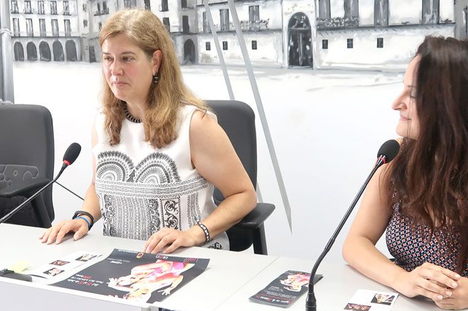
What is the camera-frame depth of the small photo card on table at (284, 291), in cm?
130.7
